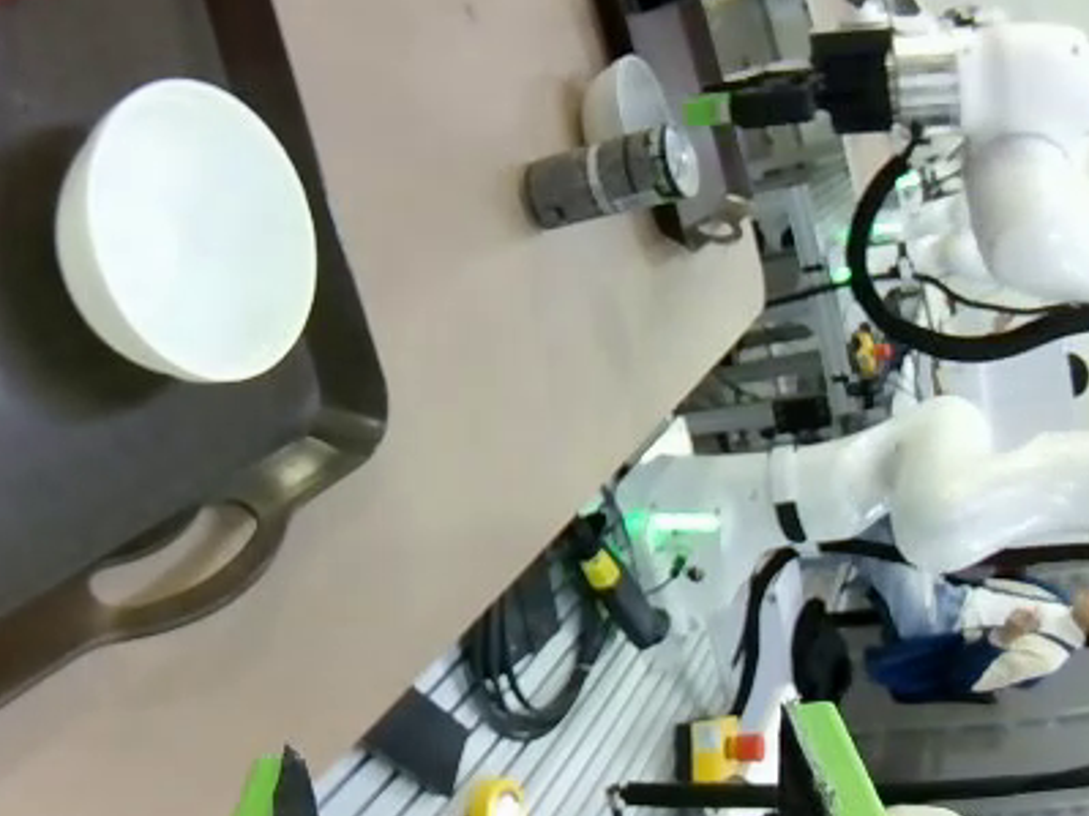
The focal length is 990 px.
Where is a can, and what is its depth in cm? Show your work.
Pixel: (650, 167)
Opposite edges: (525, 199), (697, 156)
Size in pixels = sqrt((697 - 525)^2 + (199 - 156)^2) = 177 px
Real size ≈ 12.2 cm
Depth = focal length * real size / size in pixels = 990 * 12.2 / 177 = 68.2 cm
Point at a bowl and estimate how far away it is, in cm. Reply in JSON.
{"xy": [184, 227], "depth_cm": 33.3}
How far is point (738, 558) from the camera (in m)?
1.111
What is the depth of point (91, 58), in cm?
36.8
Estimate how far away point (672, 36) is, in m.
1.038
